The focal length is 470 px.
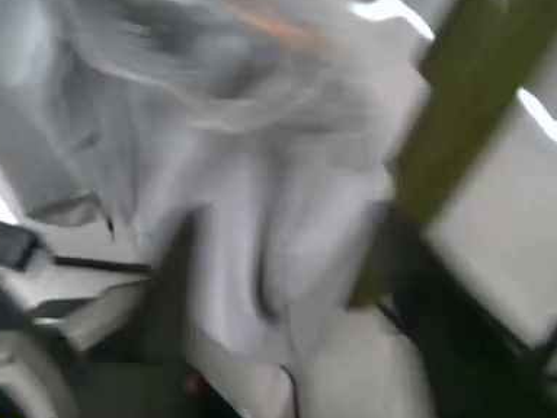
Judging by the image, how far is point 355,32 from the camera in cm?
138.3

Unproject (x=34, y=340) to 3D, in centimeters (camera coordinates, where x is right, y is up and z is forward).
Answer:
(-19.4, -10.3, 35.5)

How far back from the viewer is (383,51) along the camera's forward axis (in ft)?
4.439

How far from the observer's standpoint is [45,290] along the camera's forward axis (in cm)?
103.8

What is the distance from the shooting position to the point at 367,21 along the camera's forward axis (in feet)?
4.586

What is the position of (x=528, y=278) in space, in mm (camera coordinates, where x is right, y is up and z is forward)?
(571, -160, 1093)

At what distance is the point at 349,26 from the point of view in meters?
1.400

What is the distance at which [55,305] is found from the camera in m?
0.905

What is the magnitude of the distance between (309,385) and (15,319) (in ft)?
2.384

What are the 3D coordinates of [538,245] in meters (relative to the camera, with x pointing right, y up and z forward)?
(0.611, -0.086, 1.127)

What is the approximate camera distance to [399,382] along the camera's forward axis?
0.992 metres

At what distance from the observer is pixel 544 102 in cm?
127.3

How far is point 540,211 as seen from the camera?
3.811ft
